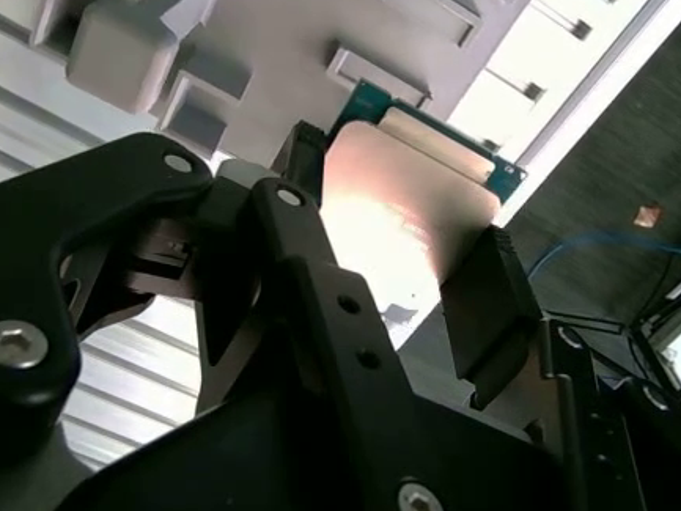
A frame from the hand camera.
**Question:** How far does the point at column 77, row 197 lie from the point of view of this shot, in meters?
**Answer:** 0.089 m

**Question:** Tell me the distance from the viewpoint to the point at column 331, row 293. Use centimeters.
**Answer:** 8.8 cm

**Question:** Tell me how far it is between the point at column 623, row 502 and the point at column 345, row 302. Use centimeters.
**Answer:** 4.5 cm

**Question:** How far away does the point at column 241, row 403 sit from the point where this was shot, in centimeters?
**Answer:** 7.6 cm

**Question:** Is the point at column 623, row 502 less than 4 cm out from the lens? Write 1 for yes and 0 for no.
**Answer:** 0

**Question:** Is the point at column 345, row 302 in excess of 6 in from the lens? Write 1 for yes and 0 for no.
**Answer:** 0

